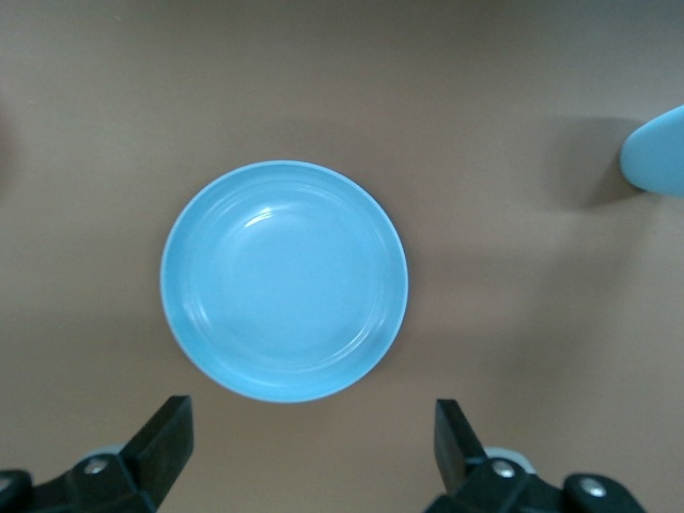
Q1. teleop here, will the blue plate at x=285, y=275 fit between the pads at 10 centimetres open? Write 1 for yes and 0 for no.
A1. 0

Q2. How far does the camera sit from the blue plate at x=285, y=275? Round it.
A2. 35 centimetres.

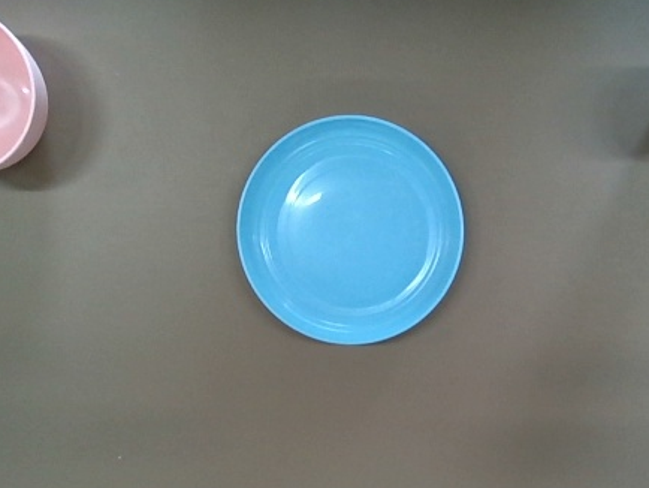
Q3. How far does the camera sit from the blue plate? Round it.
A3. 53 centimetres.

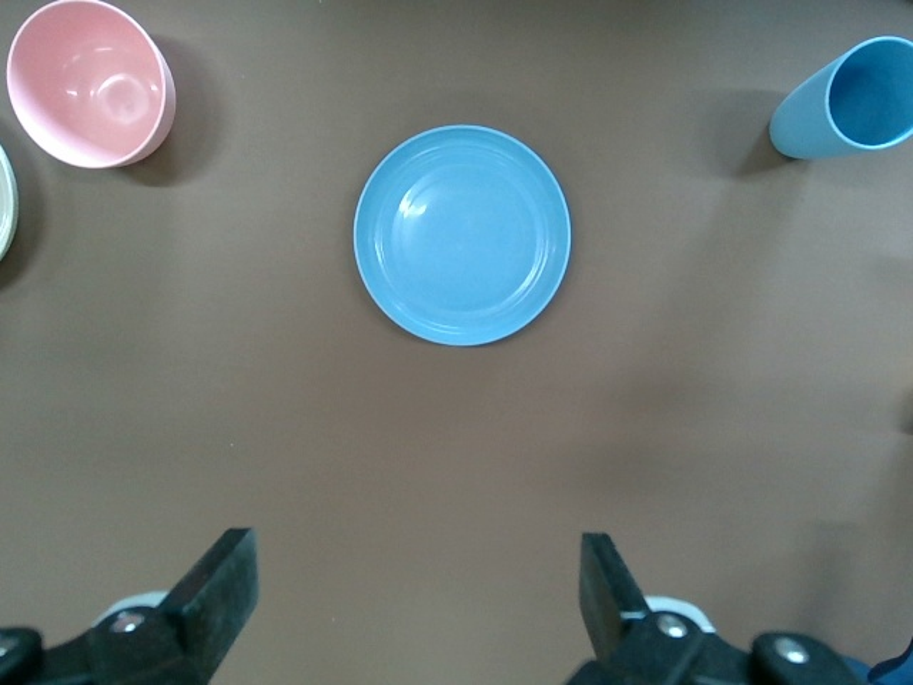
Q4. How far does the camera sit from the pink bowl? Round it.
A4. 50 centimetres.

